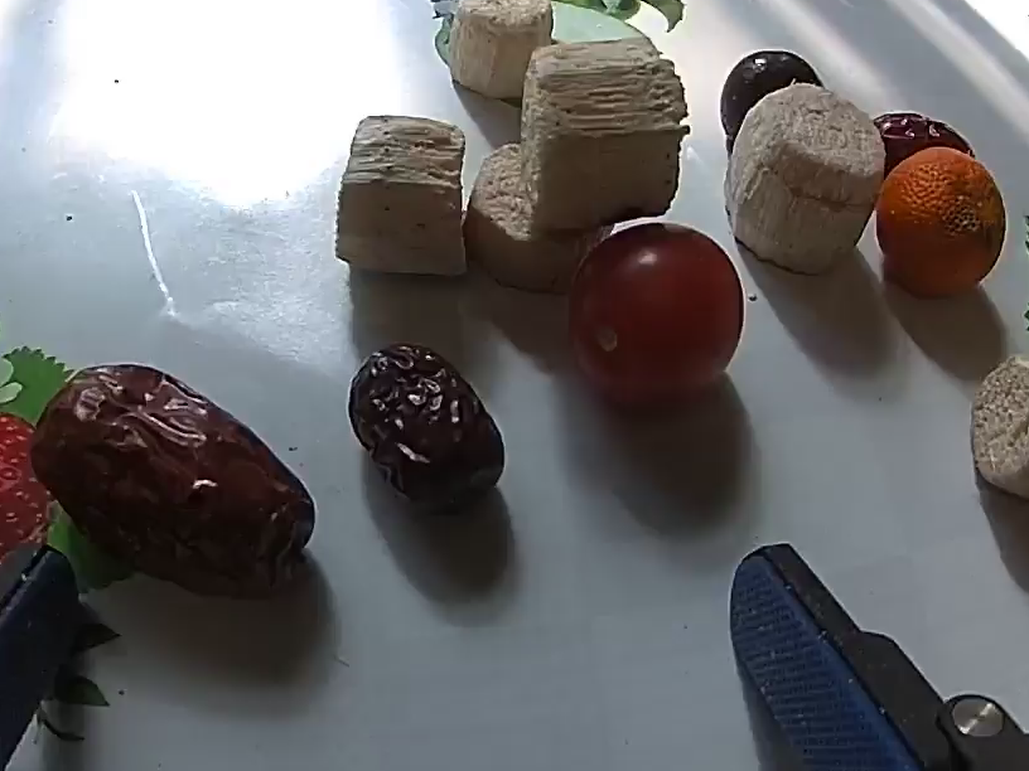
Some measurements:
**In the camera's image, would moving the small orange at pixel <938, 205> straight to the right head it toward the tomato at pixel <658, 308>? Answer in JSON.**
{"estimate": "no"}

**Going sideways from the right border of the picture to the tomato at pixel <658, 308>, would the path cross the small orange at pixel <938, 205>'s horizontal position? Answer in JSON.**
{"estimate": "yes"}

